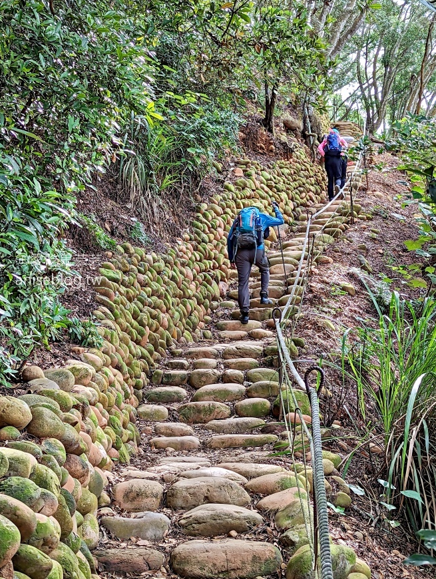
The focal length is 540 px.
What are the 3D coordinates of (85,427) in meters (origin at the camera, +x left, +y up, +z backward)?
(0.92, -0.96, -3.71)

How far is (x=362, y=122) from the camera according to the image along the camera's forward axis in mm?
23540

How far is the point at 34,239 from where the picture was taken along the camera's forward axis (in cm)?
289

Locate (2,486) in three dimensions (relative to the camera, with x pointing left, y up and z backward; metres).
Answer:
(1.00, -0.91, -2.46)

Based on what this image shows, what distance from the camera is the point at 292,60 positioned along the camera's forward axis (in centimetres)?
589

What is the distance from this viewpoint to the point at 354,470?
4068 mm

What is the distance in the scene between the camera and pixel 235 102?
10238 mm

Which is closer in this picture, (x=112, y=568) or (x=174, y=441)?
(x=112, y=568)

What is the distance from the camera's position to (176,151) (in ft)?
26.4

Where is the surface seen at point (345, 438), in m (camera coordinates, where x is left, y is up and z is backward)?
(-1.03, -1.20, -4.32)

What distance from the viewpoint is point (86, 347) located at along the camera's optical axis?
14.9ft

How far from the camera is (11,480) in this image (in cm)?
250

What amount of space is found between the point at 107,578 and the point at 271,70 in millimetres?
5827

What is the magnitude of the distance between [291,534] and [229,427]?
1785mm

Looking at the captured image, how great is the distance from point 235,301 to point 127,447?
4171mm

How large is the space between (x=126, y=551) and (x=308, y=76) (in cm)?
526

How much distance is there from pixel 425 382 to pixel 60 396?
261cm

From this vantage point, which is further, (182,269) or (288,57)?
(182,269)

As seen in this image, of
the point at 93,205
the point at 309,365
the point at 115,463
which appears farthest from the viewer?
the point at 93,205

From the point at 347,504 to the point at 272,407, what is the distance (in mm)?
1474

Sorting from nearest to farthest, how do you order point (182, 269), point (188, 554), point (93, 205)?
1. point (188, 554)
2. point (93, 205)
3. point (182, 269)

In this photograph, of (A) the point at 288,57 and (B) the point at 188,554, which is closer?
(B) the point at 188,554

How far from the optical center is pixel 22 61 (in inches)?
134
